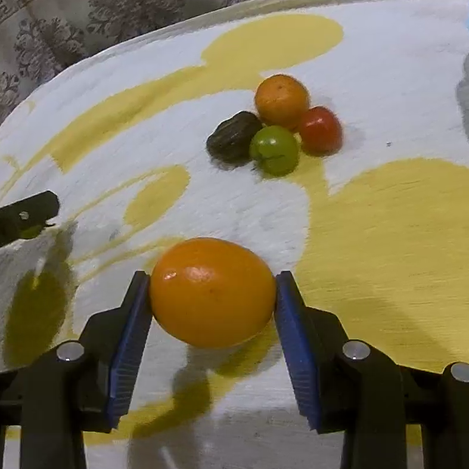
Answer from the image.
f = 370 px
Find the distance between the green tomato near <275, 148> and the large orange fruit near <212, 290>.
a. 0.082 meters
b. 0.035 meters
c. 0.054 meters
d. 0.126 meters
d.
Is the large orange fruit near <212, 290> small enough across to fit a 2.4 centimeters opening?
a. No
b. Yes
a.
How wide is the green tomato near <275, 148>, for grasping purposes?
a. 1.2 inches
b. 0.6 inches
a.
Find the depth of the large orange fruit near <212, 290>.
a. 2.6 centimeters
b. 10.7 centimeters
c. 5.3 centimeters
b.
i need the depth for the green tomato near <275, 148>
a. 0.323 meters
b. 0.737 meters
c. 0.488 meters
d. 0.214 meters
d.
